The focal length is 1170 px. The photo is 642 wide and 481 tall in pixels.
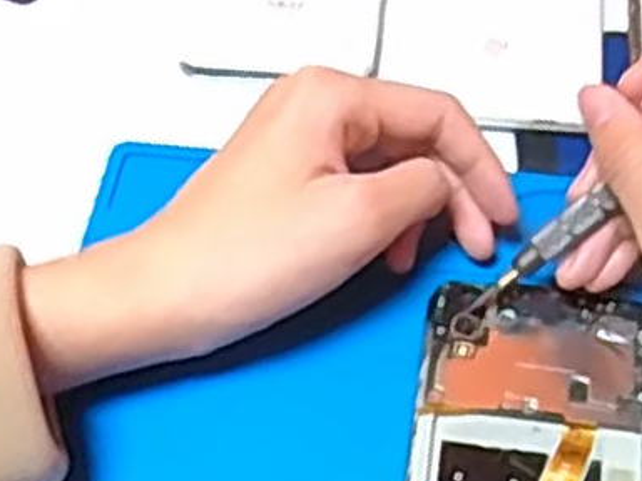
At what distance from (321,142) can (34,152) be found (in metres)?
0.131

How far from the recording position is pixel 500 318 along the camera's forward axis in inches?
13.98

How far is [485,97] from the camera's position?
0.415 m

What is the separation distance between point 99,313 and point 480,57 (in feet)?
0.590

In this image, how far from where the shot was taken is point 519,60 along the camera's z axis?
0.422 metres

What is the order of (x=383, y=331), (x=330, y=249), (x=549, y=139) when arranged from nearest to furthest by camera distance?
(x=330, y=249), (x=383, y=331), (x=549, y=139)

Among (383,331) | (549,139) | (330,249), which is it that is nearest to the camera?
(330,249)

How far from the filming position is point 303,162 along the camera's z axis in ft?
1.083

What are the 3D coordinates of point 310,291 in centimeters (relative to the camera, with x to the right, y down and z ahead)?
(-0.3, 1.4, 32.9)

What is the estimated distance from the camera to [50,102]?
0.429 metres

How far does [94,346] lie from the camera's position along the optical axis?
1.049 ft

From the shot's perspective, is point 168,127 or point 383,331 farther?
point 168,127

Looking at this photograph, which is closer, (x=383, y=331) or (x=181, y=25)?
(x=383, y=331)

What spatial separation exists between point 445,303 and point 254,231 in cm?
7.3

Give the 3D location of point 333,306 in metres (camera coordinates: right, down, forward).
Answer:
(0.004, 0.021, 0.366)

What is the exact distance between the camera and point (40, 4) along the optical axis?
17.93 inches

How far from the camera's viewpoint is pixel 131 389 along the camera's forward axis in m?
0.350

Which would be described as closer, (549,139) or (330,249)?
(330,249)

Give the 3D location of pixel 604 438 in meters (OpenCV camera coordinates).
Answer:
(0.082, 0.057, 0.335)

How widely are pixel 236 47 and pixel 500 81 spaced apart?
9.8 cm

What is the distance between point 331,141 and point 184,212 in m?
0.047

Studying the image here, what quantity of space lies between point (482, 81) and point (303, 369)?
0.130 metres

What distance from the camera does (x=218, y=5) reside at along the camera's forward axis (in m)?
0.442
